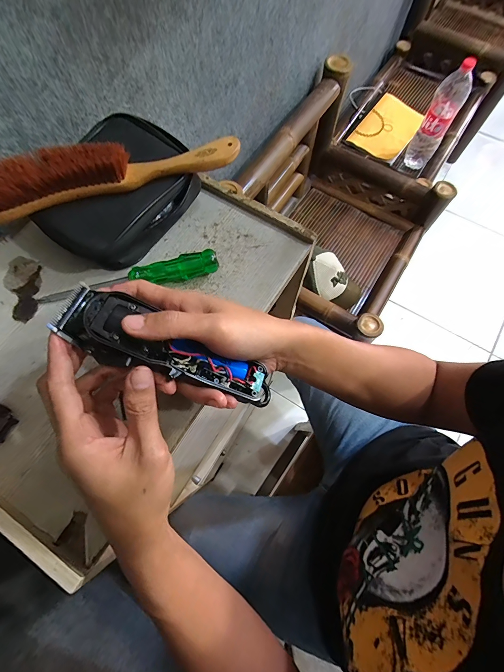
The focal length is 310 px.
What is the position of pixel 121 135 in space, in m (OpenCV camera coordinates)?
(-0.142, -0.219, 0.339)

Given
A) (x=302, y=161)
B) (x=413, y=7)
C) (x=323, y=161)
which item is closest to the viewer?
(x=302, y=161)

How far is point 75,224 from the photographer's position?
0.302 metres

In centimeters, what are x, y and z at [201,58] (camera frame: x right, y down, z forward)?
(-8.5, -46.2, 51.6)

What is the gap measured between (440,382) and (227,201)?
0.343 metres

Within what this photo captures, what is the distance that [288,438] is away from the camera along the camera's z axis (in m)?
1.127

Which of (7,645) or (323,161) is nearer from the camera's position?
(7,645)

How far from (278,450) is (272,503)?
1.826ft

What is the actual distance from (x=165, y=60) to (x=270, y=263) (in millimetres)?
380

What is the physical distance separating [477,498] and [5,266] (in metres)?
0.520

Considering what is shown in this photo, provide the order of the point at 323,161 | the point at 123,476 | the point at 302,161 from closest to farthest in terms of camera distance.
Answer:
the point at 123,476
the point at 302,161
the point at 323,161

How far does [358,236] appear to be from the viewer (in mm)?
1052

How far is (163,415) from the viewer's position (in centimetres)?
29.5

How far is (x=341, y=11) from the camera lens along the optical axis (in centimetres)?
85.0

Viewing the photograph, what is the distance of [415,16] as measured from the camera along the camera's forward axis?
133.9 centimetres

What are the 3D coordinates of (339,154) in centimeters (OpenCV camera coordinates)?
(29.3, -60.9, 103.9)

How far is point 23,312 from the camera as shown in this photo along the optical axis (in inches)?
12.94

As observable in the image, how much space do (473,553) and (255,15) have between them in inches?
33.15

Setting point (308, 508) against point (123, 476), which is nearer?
point (123, 476)

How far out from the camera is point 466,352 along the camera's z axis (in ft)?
4.232

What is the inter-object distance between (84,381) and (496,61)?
1947 millimetres

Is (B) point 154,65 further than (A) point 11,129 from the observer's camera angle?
Yes

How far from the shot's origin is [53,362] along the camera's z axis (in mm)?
223
